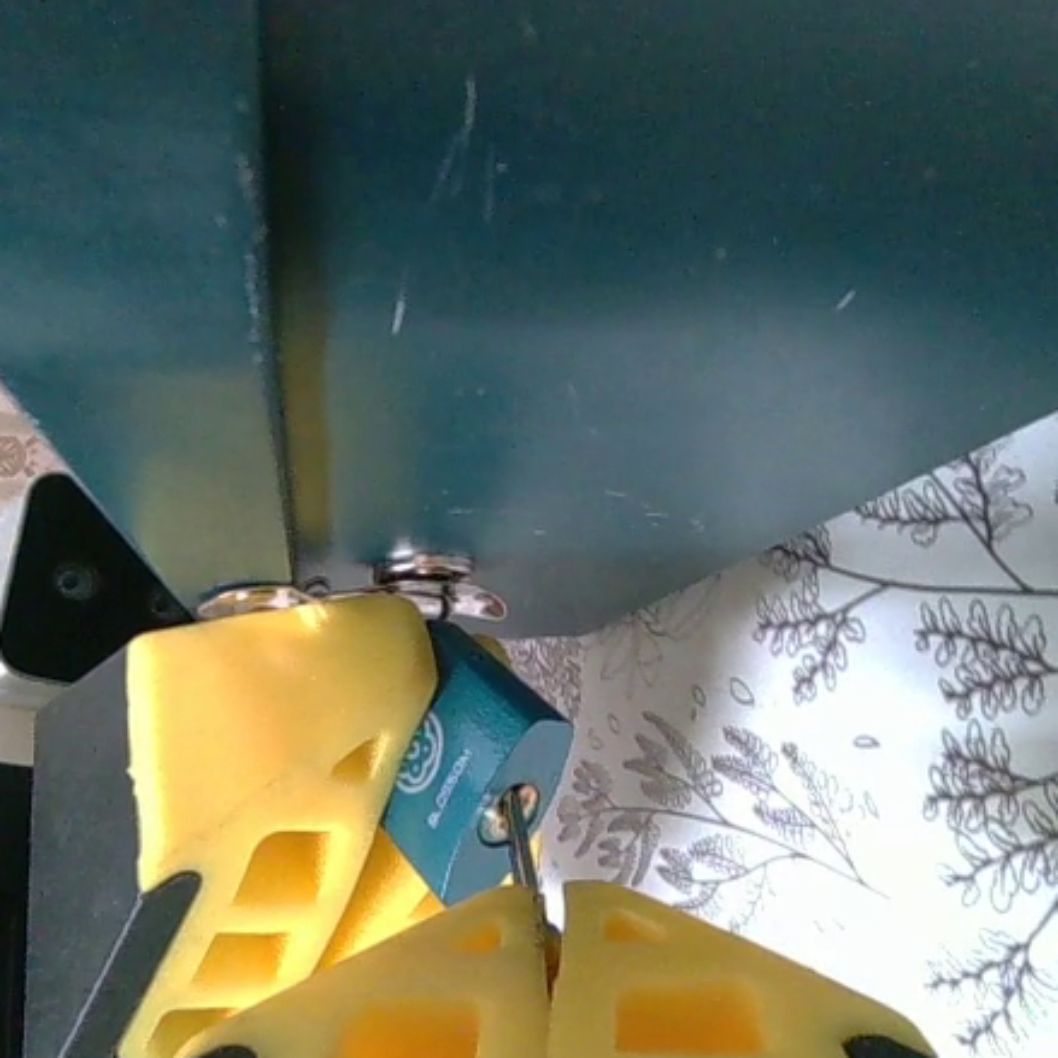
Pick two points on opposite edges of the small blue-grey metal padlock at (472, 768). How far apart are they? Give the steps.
True span: about 1.7 cm
Edges: (409, 753), (552, 788)
Span in pixels = sqrt((552 - 409)^2 + (788 - 753)^2) = 147 px
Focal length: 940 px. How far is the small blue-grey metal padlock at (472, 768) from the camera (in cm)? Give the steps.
Distance = focal length * true span / span in pixels = 940 * 1.7 / 147 = 10.9 cm
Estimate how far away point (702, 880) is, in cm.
16.1
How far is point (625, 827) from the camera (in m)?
0.188
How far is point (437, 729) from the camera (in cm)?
10.7
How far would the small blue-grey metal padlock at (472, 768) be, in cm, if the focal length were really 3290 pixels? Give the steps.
Distance = focal length * true span / span in pixels = 3290 * 1.7 / 147 = 38.0 cm
